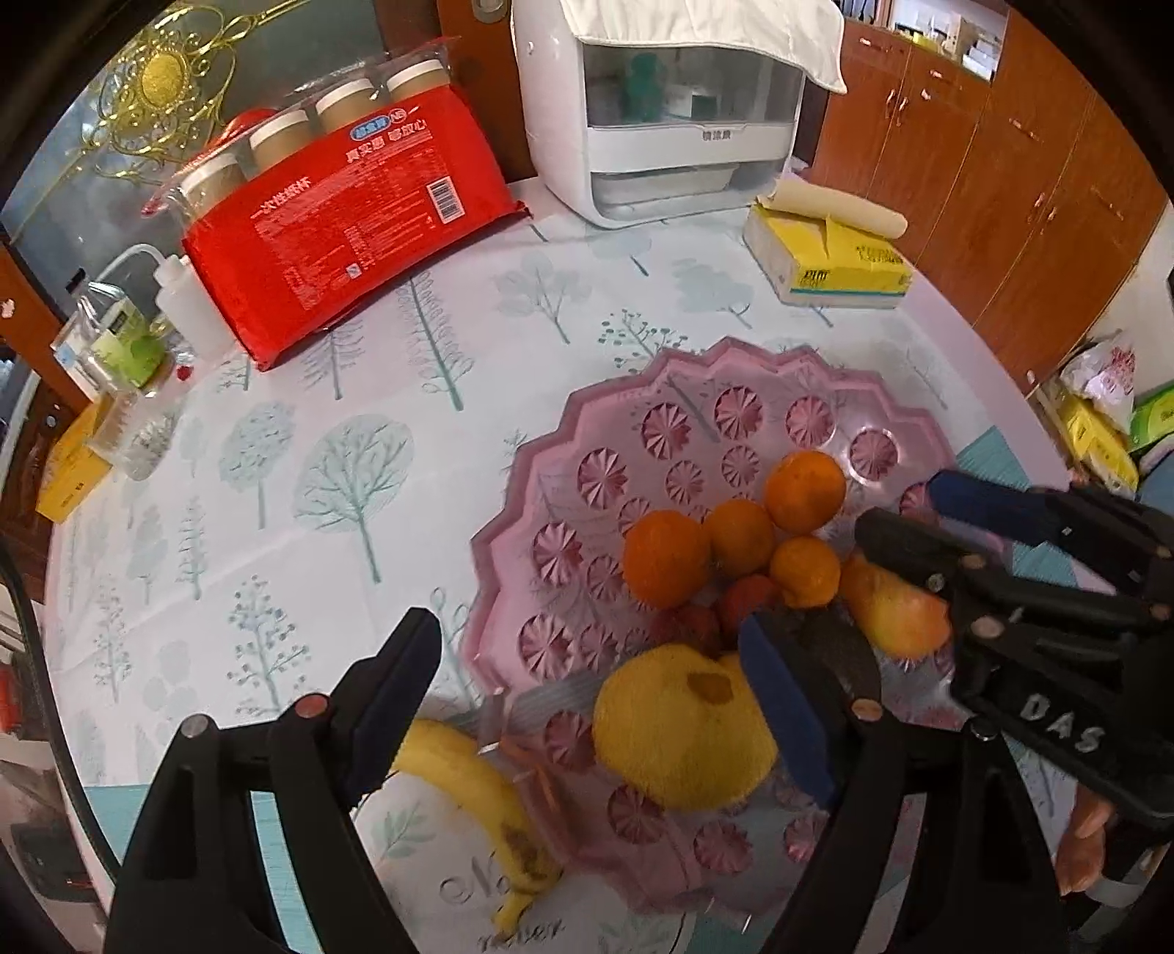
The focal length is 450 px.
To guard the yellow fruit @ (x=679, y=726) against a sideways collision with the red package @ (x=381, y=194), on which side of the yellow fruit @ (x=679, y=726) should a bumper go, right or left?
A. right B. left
B. left
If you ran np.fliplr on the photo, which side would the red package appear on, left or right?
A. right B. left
A. right
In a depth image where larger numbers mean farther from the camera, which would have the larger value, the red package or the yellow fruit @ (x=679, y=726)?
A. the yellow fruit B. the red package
B. the red package
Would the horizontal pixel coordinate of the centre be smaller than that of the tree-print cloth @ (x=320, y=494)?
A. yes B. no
B. no
